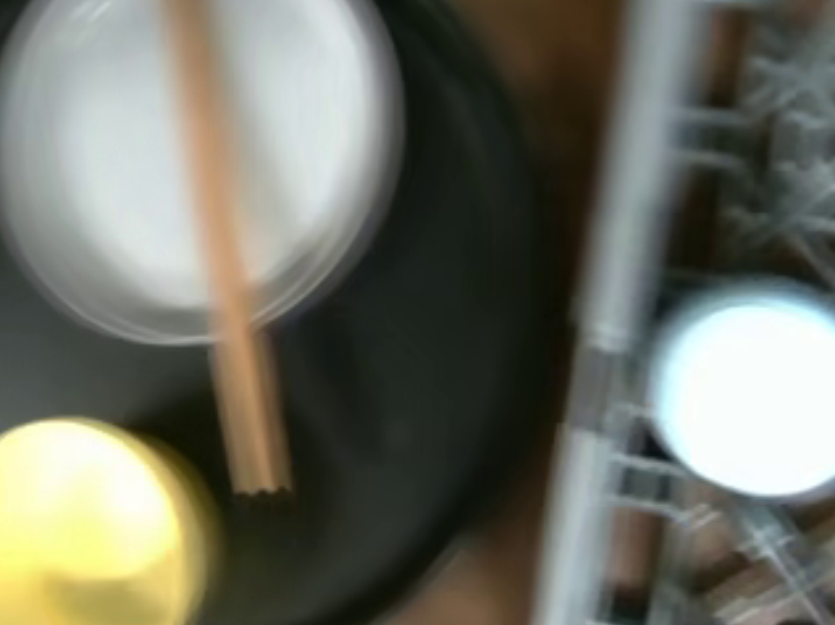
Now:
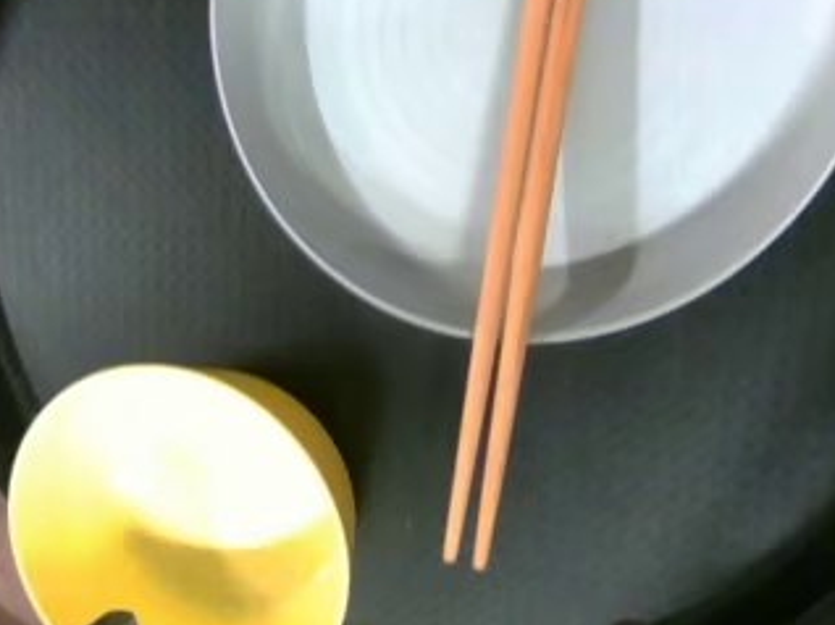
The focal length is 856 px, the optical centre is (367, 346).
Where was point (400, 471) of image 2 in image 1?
[227, 463]
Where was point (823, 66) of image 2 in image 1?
[357, 96]
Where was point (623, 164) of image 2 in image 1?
[281, 199]
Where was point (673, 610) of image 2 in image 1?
[438, 485]
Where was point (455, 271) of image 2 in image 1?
[206, 304]
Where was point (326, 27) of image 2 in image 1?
[86, 191]
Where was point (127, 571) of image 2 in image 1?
[54, 611]
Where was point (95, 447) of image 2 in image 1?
[10, 521]
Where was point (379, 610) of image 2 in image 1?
[250, 578]
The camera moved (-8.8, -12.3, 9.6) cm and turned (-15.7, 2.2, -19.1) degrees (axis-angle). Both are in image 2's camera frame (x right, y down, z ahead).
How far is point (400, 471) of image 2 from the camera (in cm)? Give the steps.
Match in image 1: (227, 463)
Lens distortion: small
With the camera's turn undone = (227, 463) rotated by (15.7, -2.2, 19.1) degrees = (200, 172)
Disparity in y = 172 - 471 = -299 px
Pixels from centre = 172 - 346 = -174 px
Depth = (focal length * move down - pixels from centre * move ahead) / disparity = (856 * (-12.3) - (-174) * 9.6) / (-299) = (-10528.8 - (-1670.4)) / (-299) = -8858.4 / (-299) = 29.6 cm
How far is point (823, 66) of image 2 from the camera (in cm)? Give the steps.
Match in image 1: (357, 96)
Lens distortion: small
With the camera's turn undone = (357, 96) rotated by (15.7, -2.2, 19.1) degrees = (456, -177)
Disparity in x = 456 - 823 = -367 px
Pixels from centre = 456 - 367 = 89 px
Depth = (focal length * move right - pixels from centre * move ahead) / disparity = (856 * (-8.8) - 89 * 9.6) / (-367) = (-7532.8 - 854.4) / (-367) = -8387.2 / (-367) = 22.9 cm
